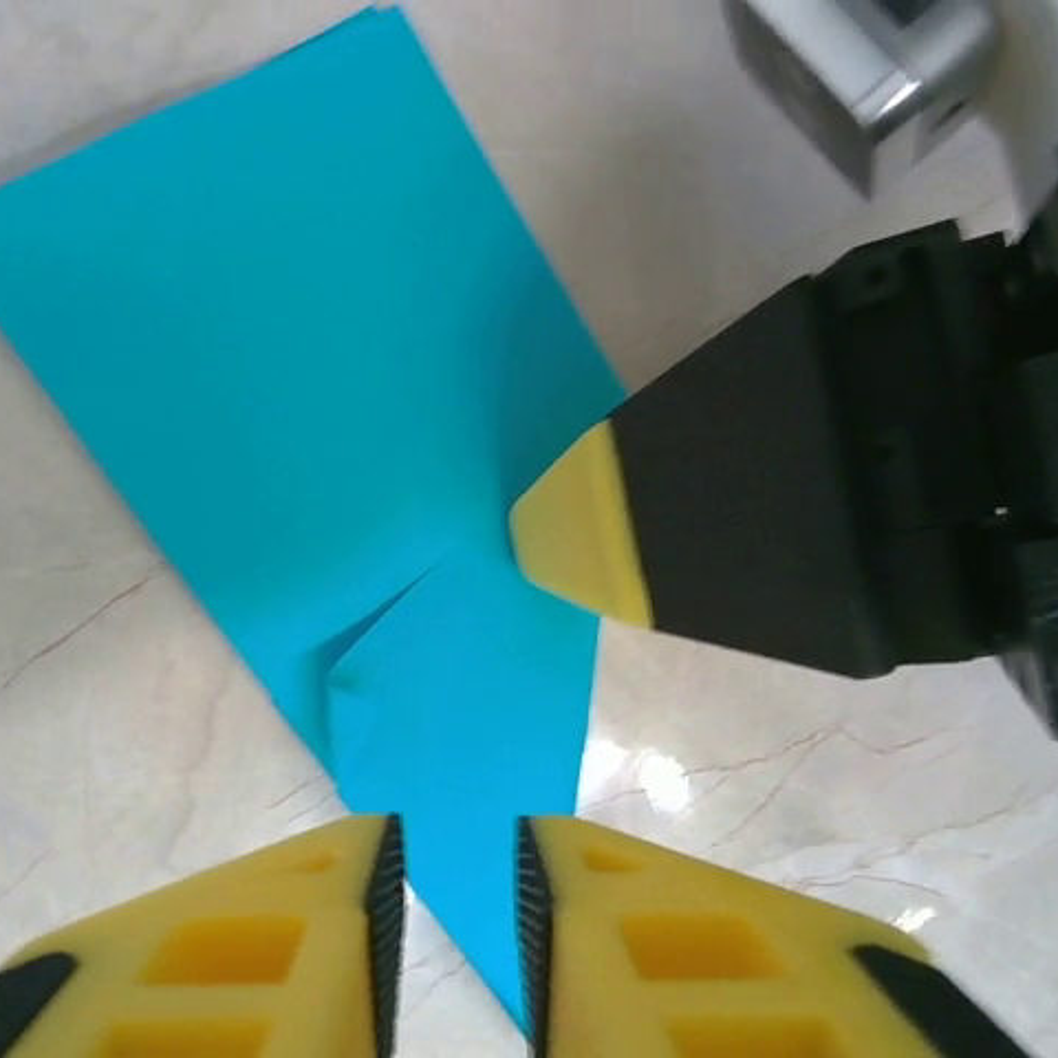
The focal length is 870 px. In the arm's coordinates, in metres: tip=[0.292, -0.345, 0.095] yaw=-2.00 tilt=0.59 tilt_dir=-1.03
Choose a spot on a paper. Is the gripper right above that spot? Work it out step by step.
Paper: at (281, 296)
Going straight down, the gripper lands at: (315, 727)
Gap right in the picture ≈ -0.006 m
Gap up in the picture ≈ 0.081 m
Picture right, in the arm's axes = (cos(yaw), sin(yaw)) = (cos(-2.00), sin(-2.00)) = (-0.416, -0.909)
Picture up, in the arm's axes = (-sin(yaw), cos(yaw)) = (0.909, -0.416)
Move = gap right × picture right + gap up × picture up = -0.006 × (-0.416, -0.909) + 0.081 × (0.909, -0.416) = (0.076, -0.028) m
Goal = tip + move = (0.292, -0.345) + (0.076, -0.028) = (0.368, -0.373) m
Length of the move = √(0.076² + (-0.028)²) = 0.081 m
Lined up (within 0.02 m)? 0.081 ≥ 0.02, so no
